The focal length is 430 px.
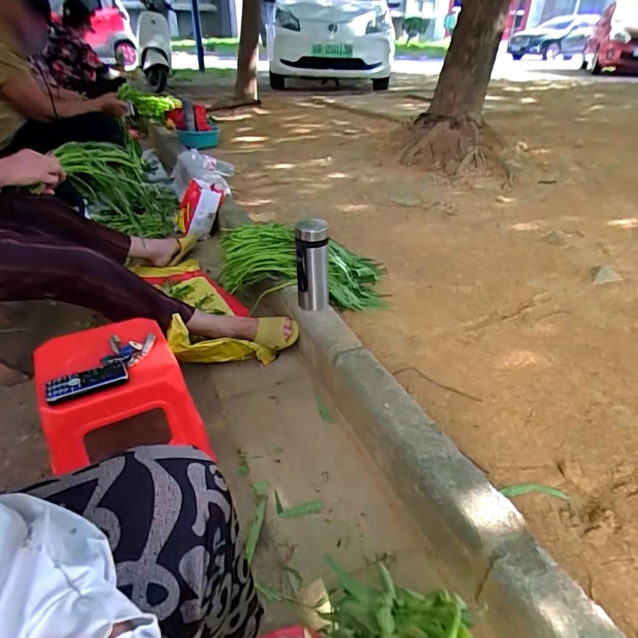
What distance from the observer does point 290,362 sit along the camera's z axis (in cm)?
116.5

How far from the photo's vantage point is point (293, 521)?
795 millimetres

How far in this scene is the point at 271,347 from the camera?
116.7 centimetres

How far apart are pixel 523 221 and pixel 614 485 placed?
4.313ft

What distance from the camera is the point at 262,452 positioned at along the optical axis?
92.1cm

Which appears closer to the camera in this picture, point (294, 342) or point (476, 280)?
point (294, 342)

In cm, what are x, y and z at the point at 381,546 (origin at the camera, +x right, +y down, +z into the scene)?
(11.1, 40.2, 76.8)

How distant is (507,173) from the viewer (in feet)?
7.333

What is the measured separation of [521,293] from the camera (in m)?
1.330

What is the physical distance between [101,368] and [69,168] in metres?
0.647

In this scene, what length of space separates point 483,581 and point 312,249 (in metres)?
0.717

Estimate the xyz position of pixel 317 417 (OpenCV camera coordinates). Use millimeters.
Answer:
(-4, 230, 1017)

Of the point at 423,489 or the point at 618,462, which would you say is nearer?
the point at 423,489

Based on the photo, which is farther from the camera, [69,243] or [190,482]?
[69,243]

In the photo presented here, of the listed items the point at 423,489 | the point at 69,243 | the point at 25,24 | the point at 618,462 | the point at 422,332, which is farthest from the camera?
the point at 25,24

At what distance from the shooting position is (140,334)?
0.838m

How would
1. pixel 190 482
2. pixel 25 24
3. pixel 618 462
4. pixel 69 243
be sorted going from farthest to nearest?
pixel 25 24 > pixel 69 243 > pixel 618 462 > pixel 190 482

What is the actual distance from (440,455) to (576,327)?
0.692 metres

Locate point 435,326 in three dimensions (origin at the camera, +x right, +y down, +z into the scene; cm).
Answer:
(31.8, 2.0, 119.0)

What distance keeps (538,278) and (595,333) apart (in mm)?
309

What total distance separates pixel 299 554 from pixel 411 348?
56.0 centimetres

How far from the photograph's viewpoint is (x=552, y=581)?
1.915ft

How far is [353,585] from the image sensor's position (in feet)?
2.330
